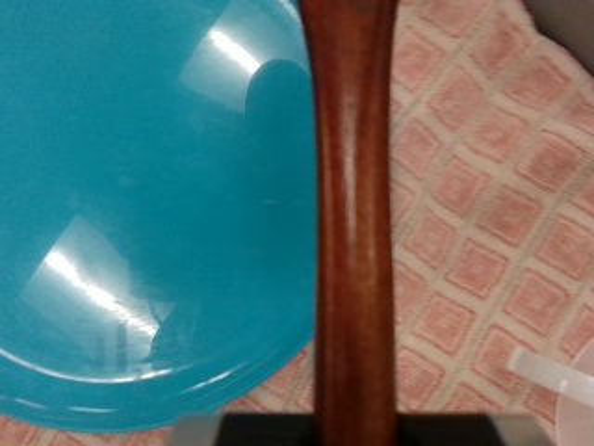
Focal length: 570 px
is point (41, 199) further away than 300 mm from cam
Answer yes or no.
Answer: no
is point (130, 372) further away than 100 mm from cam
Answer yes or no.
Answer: yes
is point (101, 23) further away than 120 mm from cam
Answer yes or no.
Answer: yes
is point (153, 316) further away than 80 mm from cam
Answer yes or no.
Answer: yes
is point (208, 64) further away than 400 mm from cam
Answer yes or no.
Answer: no
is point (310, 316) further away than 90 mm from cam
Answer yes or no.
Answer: yes
